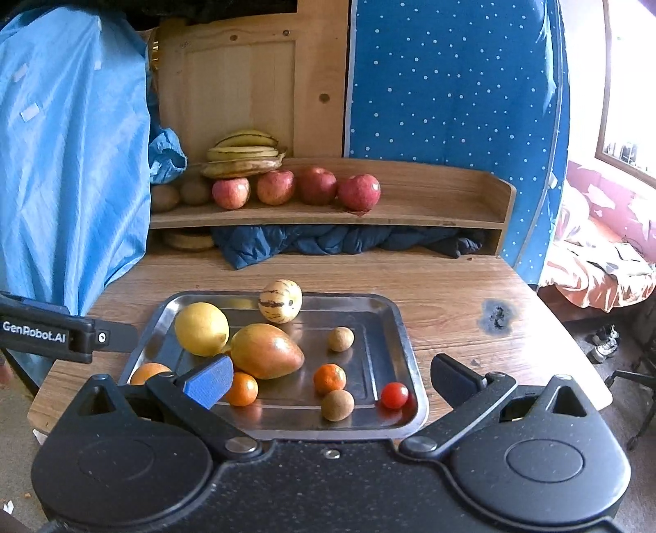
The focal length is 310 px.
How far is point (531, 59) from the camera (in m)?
0.358
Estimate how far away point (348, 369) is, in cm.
29.9
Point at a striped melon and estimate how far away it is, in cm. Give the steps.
Position in the image: (281, 300)
Opposite edges: (265, 317), (298, 285)
Size in the image = sqrt((298 - 265)^2 + (317 - 285)^2) = 46 px
Real size: about 5.2 cm
Distance = focal length * real size / size in the image = 310 * 5.2 / 46 = 35.0 cm
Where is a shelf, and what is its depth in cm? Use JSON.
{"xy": [410, 213], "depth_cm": 48.5}
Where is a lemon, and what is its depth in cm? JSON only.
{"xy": [201, 328], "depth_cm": 27.9}
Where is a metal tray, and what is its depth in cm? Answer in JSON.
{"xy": [400, 329], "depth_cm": 33.1}
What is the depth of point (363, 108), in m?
0.463
